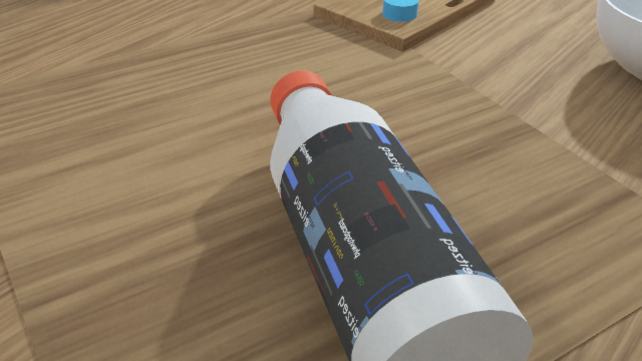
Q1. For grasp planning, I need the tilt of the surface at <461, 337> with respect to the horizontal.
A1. roughly 90°

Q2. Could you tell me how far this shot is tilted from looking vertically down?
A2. roughly 52°

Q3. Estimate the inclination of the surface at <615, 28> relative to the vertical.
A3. roughly 6°

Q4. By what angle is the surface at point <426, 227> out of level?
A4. roughly 11°

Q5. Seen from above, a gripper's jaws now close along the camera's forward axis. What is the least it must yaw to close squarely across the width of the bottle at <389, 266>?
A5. roughly 72°

